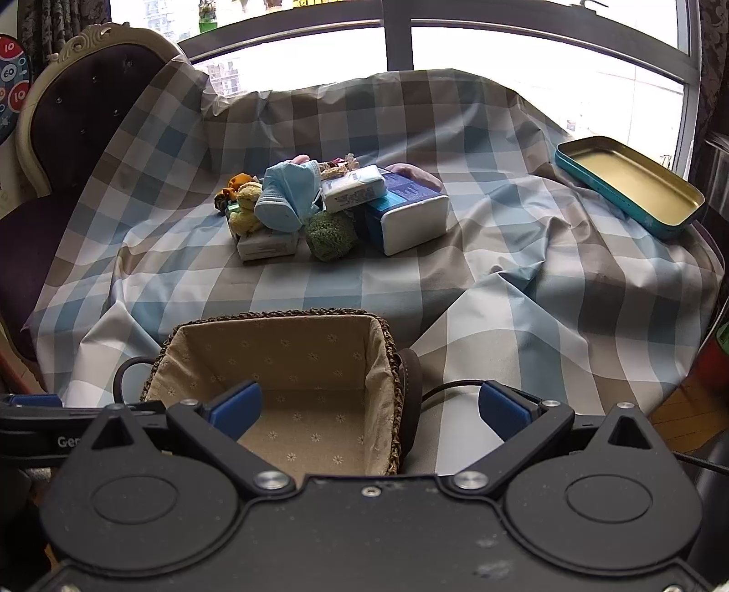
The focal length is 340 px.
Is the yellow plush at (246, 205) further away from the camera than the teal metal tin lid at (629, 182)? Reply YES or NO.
NO
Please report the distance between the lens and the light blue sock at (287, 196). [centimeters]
about 38.5 cm
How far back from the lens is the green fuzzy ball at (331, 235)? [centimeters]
about 38.2 cm
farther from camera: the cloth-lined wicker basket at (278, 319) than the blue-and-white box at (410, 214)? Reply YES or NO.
NO
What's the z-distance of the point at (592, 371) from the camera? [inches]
about 11.8 in
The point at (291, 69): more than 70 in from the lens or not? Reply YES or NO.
NO
